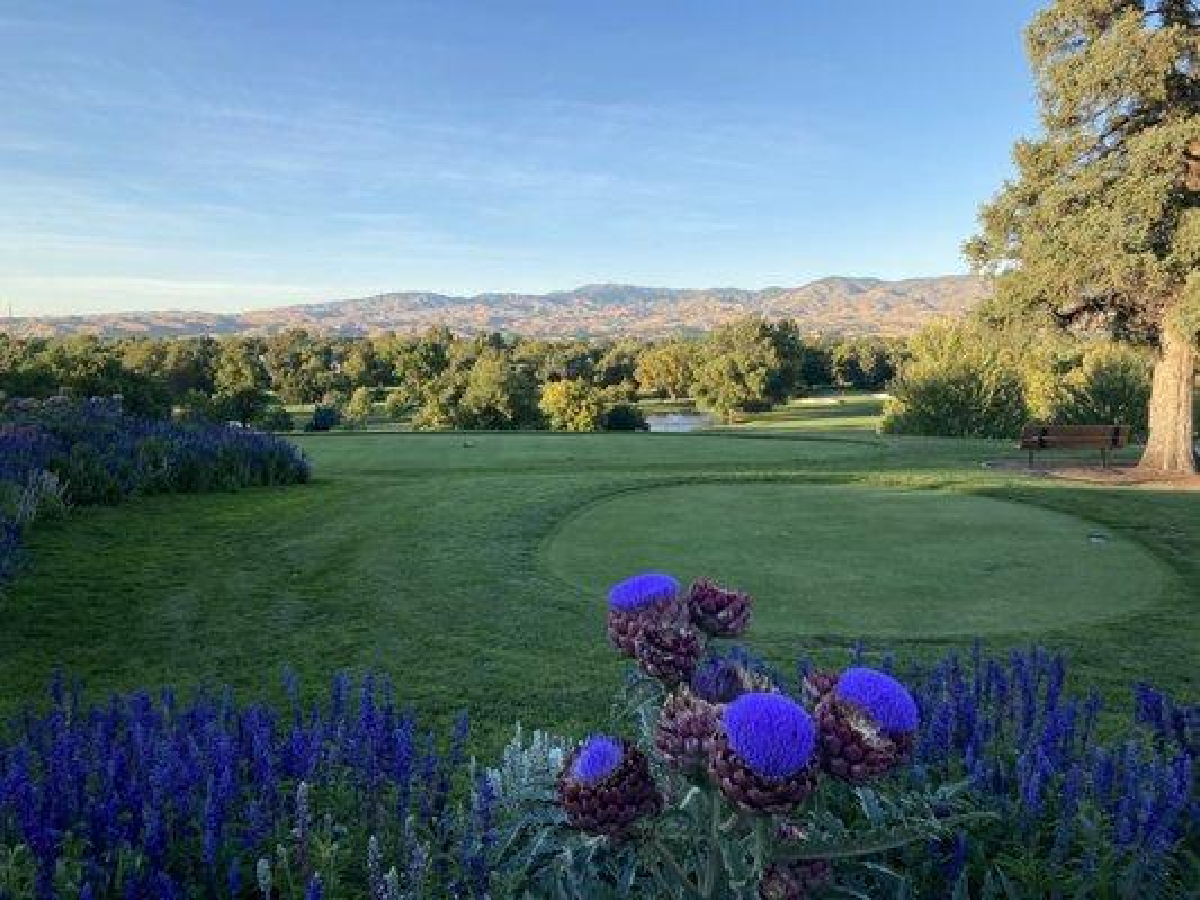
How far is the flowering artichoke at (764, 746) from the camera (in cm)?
168.8
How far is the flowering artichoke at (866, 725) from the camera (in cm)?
184.1
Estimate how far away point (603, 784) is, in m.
1.957
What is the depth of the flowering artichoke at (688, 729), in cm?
185.4
